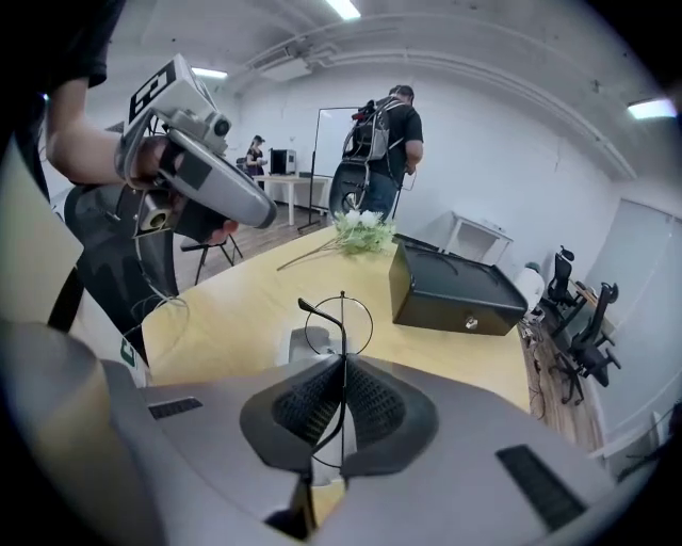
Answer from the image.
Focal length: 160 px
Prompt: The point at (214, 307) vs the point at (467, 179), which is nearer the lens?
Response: The point at (214, 307)

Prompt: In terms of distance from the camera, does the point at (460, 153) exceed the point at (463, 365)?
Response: Yes

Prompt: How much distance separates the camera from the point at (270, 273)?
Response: 322 millimeters

